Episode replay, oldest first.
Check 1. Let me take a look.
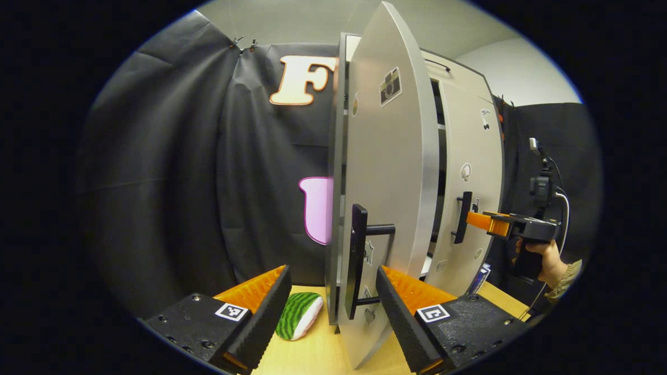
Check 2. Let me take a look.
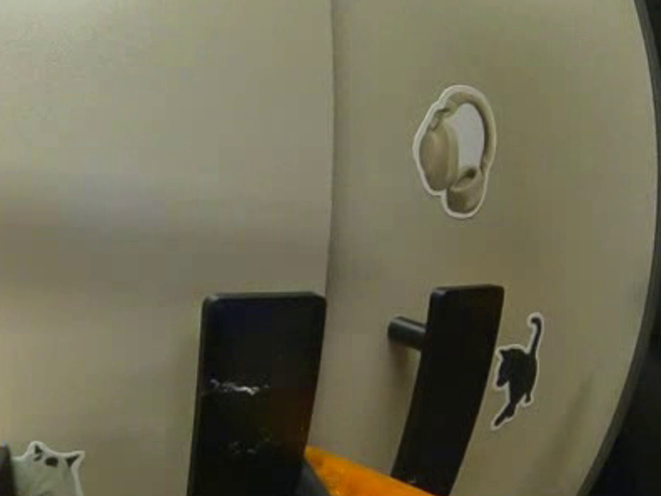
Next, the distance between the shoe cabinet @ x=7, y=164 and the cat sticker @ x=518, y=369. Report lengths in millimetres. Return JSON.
{"estimate_mm": 225}
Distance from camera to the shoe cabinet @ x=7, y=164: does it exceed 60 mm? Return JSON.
{"estimate": true}
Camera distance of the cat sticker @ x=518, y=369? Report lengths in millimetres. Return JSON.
{"estimate_mm": 233}
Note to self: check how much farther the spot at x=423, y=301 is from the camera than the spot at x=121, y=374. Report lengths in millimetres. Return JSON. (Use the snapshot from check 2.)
{"estimate_mm": 57}
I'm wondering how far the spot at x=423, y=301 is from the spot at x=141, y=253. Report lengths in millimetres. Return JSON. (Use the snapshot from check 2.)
{"estimate_mm": 104}
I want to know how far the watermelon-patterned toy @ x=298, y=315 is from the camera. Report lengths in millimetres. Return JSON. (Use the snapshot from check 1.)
{"estimate_mm": 425}
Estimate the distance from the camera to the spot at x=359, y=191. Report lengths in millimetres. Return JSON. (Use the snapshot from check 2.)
{"estimate_mm": 173}
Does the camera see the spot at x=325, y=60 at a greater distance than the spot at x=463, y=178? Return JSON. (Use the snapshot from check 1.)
{"estimate": true}
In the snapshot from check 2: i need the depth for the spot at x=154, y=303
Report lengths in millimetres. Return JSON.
{"estimate_mm": 138}
